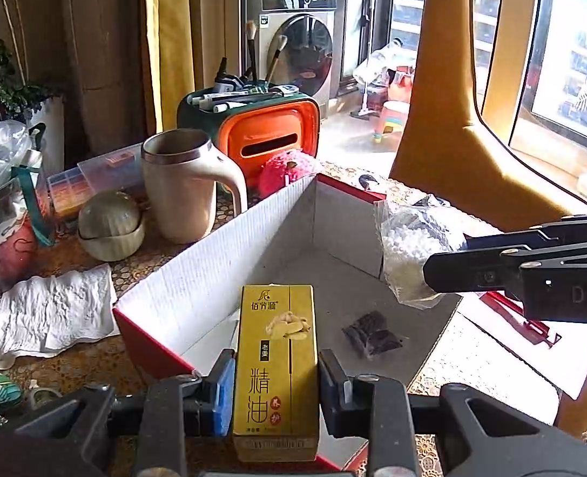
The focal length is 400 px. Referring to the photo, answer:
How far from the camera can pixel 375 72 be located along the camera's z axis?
2.506 meters

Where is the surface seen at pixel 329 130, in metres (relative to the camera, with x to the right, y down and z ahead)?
(0.209, -0.620, 2.262)

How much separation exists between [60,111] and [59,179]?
116.0 centimetres

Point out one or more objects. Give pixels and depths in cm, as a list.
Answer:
- yellow carton [277, 367]: 13.2 cm
- red box [195, 281]: 35.7 cm

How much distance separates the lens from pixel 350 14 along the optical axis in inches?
88.79

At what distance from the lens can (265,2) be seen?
157.9cm

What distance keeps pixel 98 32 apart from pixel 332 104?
4.803 feet

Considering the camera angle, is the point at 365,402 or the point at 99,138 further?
the point at 99,138

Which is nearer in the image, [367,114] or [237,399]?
[237,399]

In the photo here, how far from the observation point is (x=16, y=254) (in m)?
0.423

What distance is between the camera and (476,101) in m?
0.865

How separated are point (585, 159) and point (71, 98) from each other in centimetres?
271.1

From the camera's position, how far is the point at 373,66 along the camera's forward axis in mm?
2497

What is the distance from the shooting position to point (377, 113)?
2.466 metres

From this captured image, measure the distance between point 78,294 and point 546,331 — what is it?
558 millimetres

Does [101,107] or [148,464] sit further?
[101,107]

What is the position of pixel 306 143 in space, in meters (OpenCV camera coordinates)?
(0.021, -0.151, 0.636)

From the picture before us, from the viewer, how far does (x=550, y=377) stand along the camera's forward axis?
1.184ft
